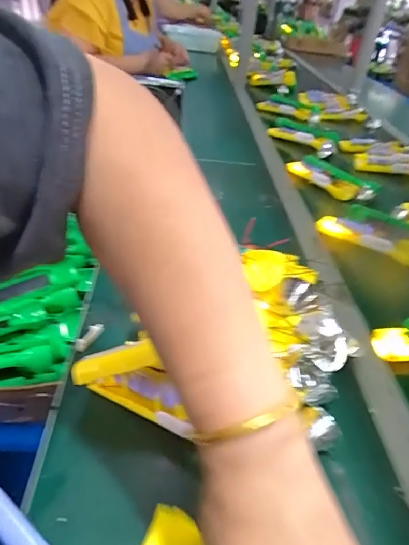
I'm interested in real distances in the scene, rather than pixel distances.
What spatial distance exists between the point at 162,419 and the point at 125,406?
0.133ft

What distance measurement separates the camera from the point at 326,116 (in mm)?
1319

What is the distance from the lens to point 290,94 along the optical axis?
1.557 metres

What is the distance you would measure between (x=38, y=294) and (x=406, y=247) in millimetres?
574

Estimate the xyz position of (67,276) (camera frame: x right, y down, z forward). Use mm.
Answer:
(-224, 7, 656)

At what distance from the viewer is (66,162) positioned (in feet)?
0.549

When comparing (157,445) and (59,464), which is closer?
(59,464)

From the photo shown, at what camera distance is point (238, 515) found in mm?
193

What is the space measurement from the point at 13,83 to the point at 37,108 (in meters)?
0.011

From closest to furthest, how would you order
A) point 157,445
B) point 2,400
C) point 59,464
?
point 59,464 < point 157,445 < point 2,400

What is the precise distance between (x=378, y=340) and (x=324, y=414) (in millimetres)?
167

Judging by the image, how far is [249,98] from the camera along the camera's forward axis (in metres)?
1.502

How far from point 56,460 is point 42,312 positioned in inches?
11.87

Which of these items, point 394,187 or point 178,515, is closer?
point 178,515

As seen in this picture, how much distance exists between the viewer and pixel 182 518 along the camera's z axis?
0.915 ft

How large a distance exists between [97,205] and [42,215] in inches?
0.99

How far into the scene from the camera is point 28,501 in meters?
0.297

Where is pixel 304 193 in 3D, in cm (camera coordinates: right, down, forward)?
(22.4, -17.9, 90.3)

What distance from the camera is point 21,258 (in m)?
0.188

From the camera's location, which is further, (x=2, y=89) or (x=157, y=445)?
(x=157, y=445)

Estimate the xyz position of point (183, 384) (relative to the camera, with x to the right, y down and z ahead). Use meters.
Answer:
(-0.010, 0.056, 0.201)

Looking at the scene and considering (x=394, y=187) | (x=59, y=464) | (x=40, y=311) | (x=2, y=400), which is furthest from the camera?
(x=394, y=187)

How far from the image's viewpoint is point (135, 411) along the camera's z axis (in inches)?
14.10
